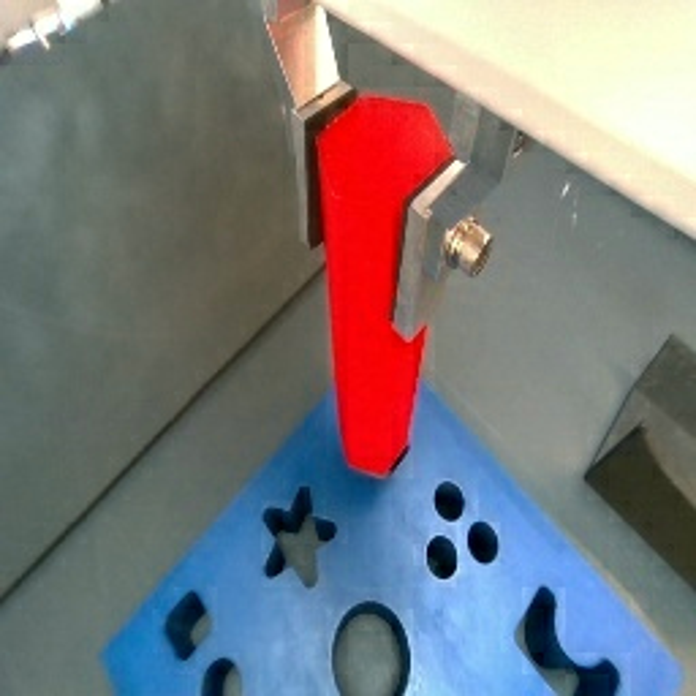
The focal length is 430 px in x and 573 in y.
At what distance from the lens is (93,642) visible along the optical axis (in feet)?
0.938

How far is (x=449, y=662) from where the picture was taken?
234mm

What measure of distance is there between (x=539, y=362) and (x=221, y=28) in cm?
32.9

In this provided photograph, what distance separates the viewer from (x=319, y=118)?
13.1cm

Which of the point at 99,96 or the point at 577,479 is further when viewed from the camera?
the point at 577,479

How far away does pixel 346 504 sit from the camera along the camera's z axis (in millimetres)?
269

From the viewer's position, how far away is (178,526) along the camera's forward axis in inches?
12.40

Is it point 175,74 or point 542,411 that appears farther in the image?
point 542,411

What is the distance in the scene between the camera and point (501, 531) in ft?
0.853

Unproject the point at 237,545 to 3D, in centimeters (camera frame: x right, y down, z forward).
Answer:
(-6.3, 9.0, 26.1)

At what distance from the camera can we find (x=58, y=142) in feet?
0.934

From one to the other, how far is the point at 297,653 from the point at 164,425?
175 millimetres

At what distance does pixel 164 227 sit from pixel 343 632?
0.255 meters

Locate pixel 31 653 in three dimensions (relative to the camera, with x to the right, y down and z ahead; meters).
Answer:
(-0.208, 0.153, 0.285)

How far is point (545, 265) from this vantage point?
1.317 feet

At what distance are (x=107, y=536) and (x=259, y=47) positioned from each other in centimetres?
31.0

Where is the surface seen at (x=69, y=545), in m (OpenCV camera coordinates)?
(-0.200, 0.108, 0.312)

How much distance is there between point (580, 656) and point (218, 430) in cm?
26.8

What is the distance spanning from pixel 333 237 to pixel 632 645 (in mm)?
245

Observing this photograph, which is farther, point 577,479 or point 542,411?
point 542,411

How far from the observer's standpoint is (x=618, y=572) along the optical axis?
0.296 m

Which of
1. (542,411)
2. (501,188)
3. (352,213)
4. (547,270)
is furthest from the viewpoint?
(501,188)

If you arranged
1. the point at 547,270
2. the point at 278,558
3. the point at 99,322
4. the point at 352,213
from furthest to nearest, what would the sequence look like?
the point at 547,270 > the point at 99,322 > the point at 278,558 > the point at 352,213
